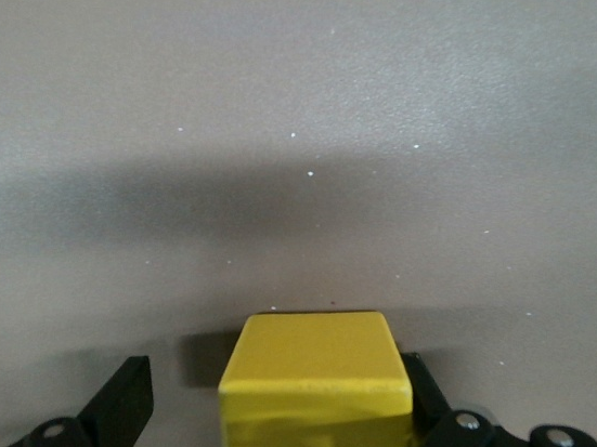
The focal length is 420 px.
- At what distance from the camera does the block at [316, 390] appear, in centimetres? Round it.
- 11 cm
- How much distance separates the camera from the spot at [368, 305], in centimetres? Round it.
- 16 cm
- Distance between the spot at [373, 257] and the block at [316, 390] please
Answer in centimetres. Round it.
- 6 cm
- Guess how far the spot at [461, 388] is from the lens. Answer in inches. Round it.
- 6 in
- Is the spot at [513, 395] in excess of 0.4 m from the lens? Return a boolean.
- false
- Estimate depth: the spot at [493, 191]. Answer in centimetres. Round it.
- 15 cm
